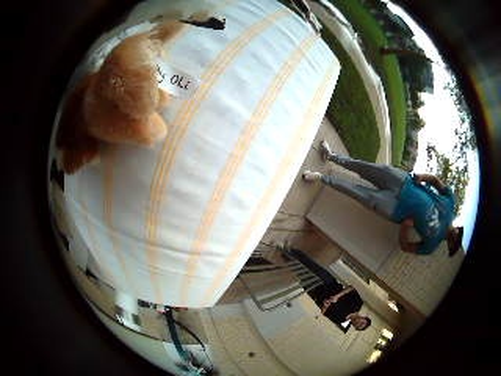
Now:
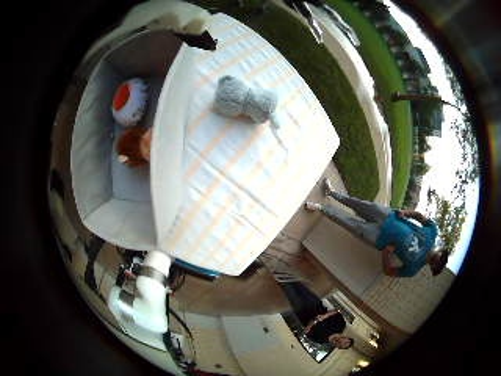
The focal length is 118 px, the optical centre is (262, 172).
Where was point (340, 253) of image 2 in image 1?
[350, 225]
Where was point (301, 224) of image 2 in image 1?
[301, 198]
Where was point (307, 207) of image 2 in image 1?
[305, 178]
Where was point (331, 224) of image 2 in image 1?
[336, 195]
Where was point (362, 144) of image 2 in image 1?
[357, 97]
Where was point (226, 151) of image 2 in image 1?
out of view
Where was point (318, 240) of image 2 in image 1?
[323, 213]
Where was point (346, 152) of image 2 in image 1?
[341, 108]
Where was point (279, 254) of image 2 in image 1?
[283, 234]
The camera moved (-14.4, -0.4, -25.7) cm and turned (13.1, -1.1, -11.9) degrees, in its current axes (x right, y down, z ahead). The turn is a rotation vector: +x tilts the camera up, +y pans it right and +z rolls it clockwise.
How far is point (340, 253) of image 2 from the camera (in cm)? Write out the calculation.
Match in image 1: (350, 225)
Lens distortion: too large to triangulate
Depth ≈ 111.0 cm
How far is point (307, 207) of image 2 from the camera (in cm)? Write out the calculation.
Match in image 1: (305, 178)
Lens distortion: small
Corrected for the turn = (305, 178) rotated by (-13.1, 1.1, 11.9) degrees = (305, 215)
Disparity in y = 215 − 207 = 8 px, too small to triangulate
Depth ≈ 142.5 cm
